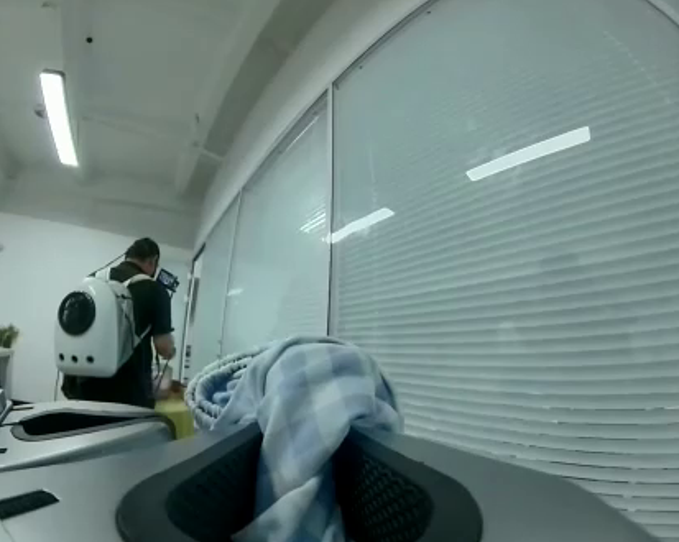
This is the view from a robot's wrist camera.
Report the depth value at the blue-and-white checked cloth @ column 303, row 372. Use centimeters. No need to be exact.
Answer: Approximately 10 cm.
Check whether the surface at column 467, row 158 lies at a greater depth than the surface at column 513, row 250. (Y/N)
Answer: Y.
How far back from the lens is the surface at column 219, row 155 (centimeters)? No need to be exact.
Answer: Approximately 265 cm.
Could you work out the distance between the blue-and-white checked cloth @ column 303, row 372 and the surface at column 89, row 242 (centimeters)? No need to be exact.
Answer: Approximately 384 cm.
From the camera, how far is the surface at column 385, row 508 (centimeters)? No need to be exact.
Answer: Approximately 6 cm.
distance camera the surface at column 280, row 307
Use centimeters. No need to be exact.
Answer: Approximately 97 cm.
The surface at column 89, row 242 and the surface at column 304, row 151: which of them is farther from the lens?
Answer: The surface at column 89, row 242.
